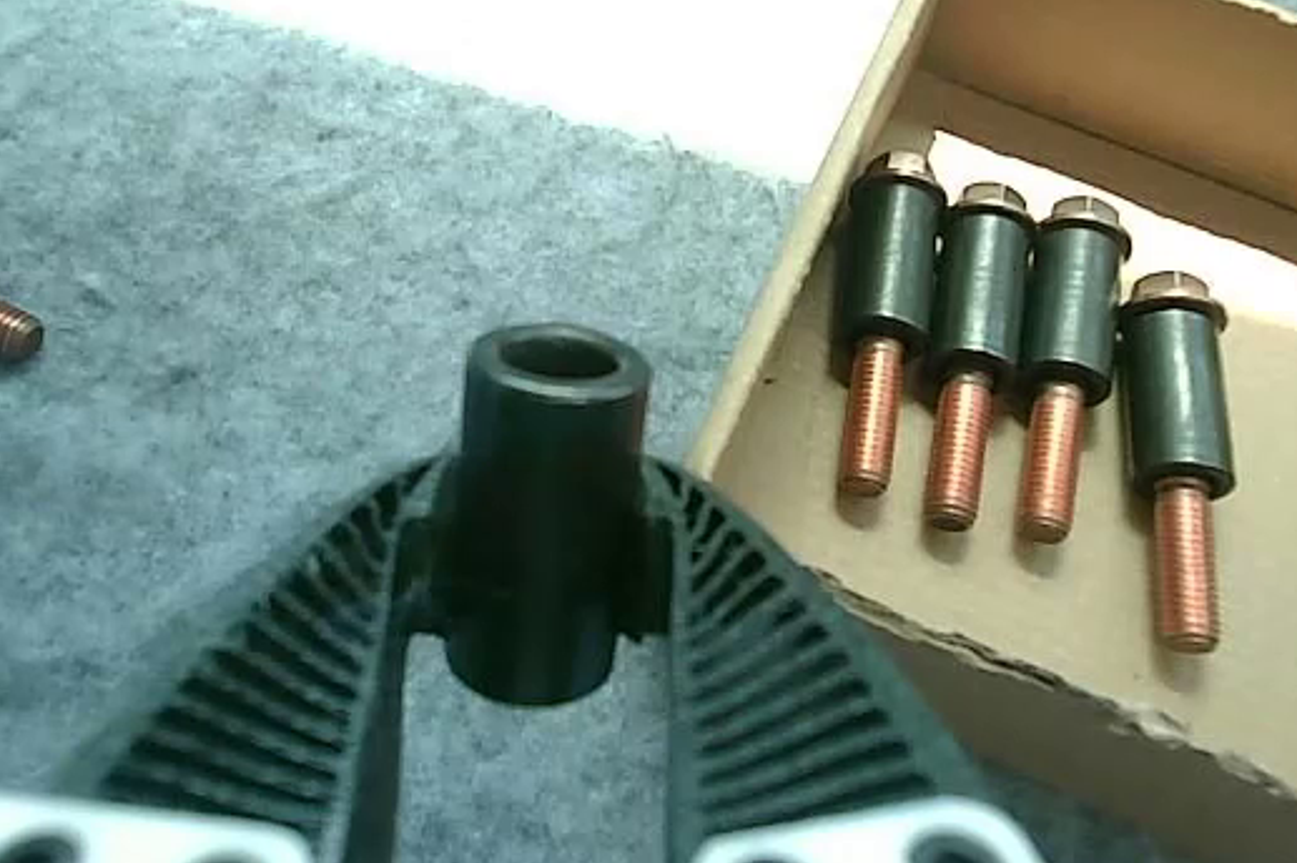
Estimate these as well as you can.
how long the sleeve is? In millimetres, please.
Roughly 40 millimetres
I'm curious how wide the sleeve is. In millimetres, please.
Roughly 21 millimetres
distance from camera to the box? In millimetres, please.
Roughly 249 millimetres
